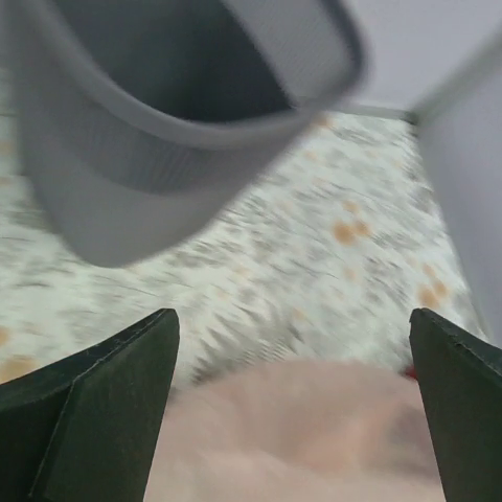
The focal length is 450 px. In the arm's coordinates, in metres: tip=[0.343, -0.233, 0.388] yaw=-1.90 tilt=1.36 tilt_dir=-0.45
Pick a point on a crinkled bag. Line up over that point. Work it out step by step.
Crinkled bag: at (274, 407)
Where the gripper would land: (105, 418)
Gap right in the picture ~ 0.121 m
Gap up in the picture ~ 0.007 m
Picture right, in the arm's axes = (cos(yaw), sin(yaw)) = (cos(-1.90), sin(-1.90)) = (-0.323, -0.946)
Picture up, in the arm's axes = (-sin(yaw), cos(yaw)) = (0.946, -0.323)
Move = gap right * picture right + gap up * picture up = 0.121 * (-0.323, -0.946) + 0.007 * (0.946, -0.323) = (-0.032, -0.117) m
Target = tip + move = (0.343, -0.233) + (-0.032, -0.117) = (0.311, -0.350) m
Length of the move = sqrt((-0.032)**2 + (-0.117)**2) = 0.121 m
Lined up before moving (within 0.02 m)? 0.121 >= 0.02, so no
